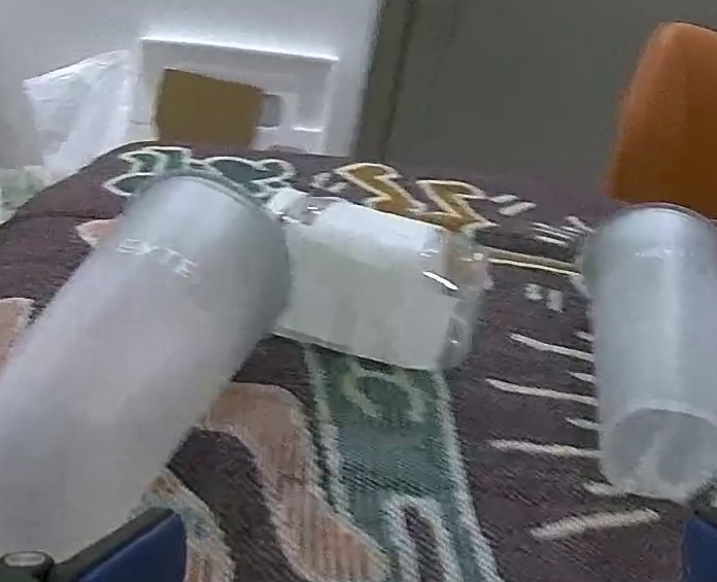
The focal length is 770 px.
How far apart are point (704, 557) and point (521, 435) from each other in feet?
0.659

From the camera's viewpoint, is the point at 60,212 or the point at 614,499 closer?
the point at 614,499

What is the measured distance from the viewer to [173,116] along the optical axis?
1.649m

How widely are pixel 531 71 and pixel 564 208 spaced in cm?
123.5

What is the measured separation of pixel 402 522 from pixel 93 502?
0.111 m

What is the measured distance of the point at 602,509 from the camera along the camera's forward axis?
0.288 metres

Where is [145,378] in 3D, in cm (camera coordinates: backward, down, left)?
(-24.0, 2.7, 6.9)

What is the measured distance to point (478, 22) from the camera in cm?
163.0

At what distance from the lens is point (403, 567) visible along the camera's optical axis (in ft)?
0.819

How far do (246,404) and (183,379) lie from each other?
5.3 centimetres

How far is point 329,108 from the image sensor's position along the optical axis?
66.80 inches

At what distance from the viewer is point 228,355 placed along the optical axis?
0.279 metres

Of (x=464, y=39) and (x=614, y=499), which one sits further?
(x=464, y=39)

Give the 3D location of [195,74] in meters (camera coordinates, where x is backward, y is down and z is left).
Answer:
(-1.622, -0.477, 0.365)

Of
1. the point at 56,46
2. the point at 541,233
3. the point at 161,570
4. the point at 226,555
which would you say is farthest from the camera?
the point at 56,46

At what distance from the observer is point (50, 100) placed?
1.478 meters

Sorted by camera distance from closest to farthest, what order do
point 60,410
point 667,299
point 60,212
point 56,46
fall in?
point 60,410 → point 667,299 → point 60,212 → point 56,46

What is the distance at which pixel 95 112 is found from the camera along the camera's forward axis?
149.7 cm

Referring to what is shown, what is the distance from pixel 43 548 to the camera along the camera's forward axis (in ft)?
0.633

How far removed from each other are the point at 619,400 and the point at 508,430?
0.053 metres

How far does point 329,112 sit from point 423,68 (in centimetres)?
23.5

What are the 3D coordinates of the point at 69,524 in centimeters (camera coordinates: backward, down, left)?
(-20.4, 6.6, 8.5)

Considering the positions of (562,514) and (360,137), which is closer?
(562,514)
